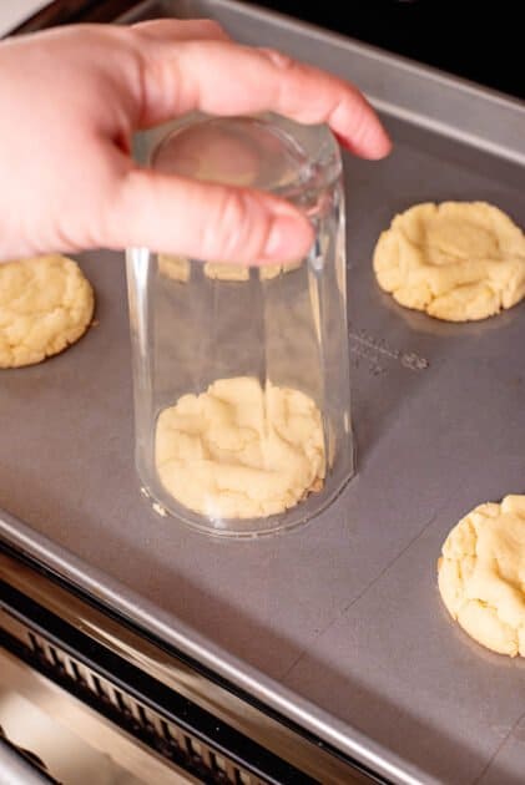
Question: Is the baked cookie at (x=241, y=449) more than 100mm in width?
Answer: no

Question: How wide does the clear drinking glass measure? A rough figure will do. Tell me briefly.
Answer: 78mm

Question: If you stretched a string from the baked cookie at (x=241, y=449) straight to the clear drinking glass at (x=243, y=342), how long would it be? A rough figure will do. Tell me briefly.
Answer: Estimated: 41mm.

